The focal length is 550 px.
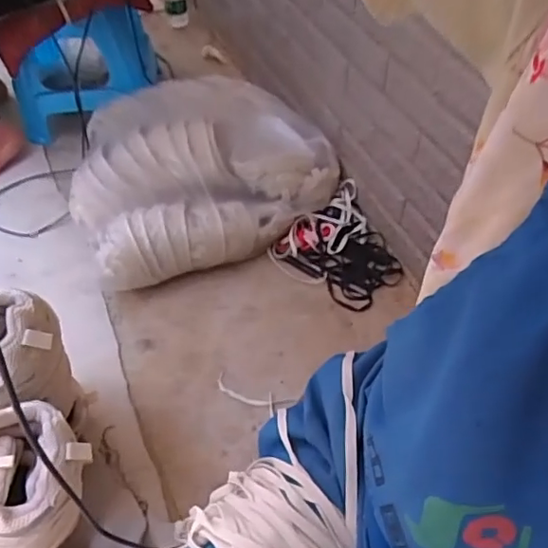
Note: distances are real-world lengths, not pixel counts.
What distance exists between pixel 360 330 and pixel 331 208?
12.35 inches

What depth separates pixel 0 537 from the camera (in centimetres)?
47.1

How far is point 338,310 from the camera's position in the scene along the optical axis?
3.433 feet

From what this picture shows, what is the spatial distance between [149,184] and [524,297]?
96.2 centimetres

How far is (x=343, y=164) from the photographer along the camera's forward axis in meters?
1.22

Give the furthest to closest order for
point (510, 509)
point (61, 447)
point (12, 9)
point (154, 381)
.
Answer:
1. point (12, 9)
2. point (154, 381)
3. point (61, 447)
4. point (510, 509)

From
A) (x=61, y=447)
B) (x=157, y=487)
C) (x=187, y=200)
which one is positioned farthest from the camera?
(x=187, y=200)

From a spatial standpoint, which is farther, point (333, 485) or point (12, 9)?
point (12, 9)

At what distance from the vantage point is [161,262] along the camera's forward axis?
1033 millimetres

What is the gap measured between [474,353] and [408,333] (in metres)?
0.06

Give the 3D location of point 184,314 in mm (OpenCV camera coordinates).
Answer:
(-168, 81, 1054)

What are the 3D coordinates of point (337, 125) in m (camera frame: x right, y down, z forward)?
(0.134, -0.296, 1.176)

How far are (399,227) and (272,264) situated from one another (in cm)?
26.2

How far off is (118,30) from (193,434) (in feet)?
3.19

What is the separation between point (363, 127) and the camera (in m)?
1.10

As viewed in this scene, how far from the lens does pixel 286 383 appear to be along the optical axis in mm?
931

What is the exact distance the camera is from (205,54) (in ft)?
5.89

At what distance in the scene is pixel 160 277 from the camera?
1053 millimetres

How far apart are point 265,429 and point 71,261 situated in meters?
0.77

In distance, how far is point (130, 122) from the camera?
1.20 metres

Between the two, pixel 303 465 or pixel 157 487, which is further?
pixel 157 487

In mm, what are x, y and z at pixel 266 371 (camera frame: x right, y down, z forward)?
(-12, 173, 955)

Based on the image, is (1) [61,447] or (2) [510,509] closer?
(2) [510,509]
